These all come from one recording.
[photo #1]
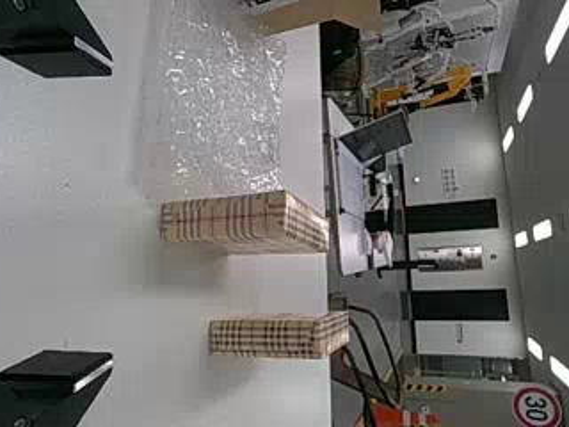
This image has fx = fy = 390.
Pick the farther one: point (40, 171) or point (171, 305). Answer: Point (171, 305)
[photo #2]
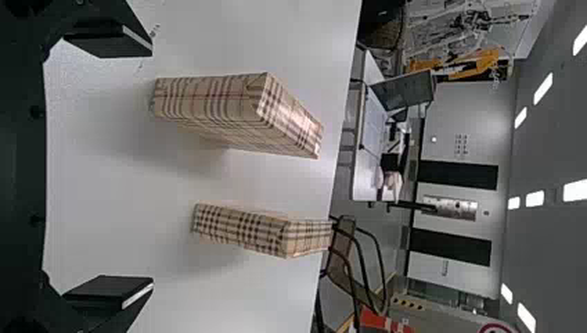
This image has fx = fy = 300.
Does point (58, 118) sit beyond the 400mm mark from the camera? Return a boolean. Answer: False
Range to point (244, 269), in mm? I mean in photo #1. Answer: 414mm
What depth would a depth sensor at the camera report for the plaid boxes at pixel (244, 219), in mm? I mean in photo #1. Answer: 266mm
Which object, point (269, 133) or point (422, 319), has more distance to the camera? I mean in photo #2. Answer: Point (422, 319)
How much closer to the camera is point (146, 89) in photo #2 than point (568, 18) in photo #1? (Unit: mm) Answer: 4275mm
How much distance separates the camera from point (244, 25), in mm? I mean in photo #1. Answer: 431mm
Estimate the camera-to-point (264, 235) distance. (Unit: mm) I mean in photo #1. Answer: 266mm
